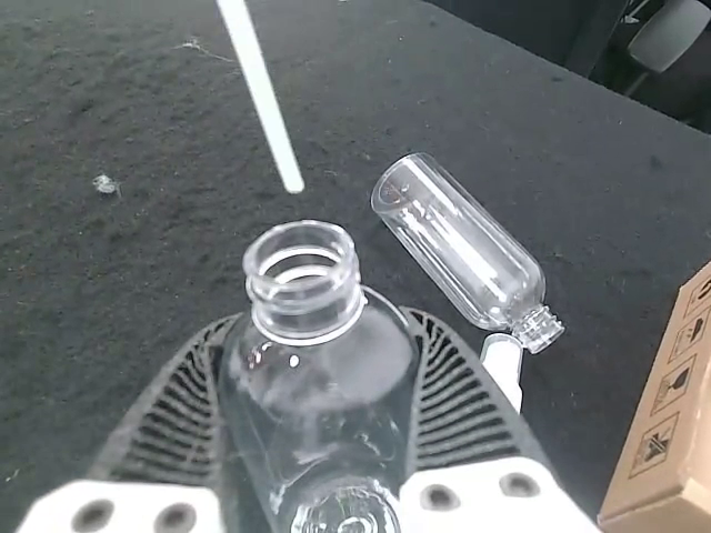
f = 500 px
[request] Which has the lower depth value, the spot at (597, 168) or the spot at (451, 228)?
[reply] spot at (451, 228)
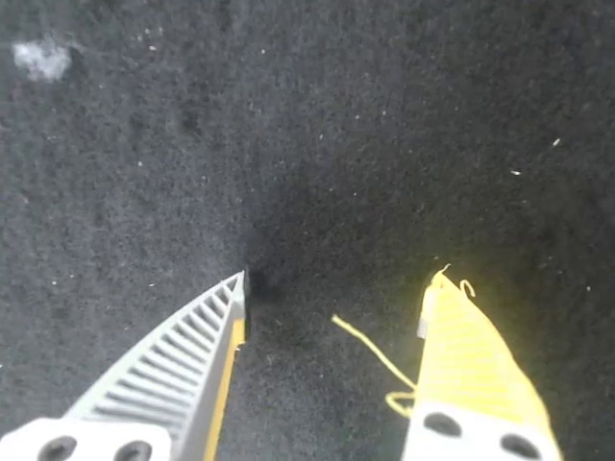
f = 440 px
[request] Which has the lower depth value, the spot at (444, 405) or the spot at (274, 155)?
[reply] spot at (444, 405)
